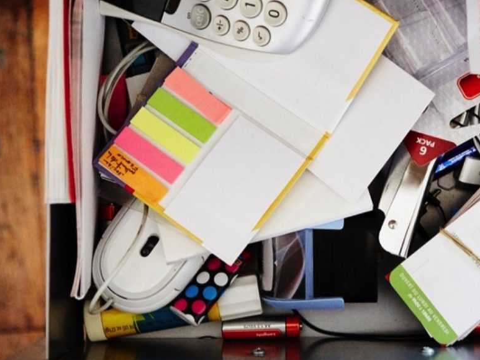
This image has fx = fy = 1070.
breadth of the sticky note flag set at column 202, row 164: 3.6in
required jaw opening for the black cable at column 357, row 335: 0.1in
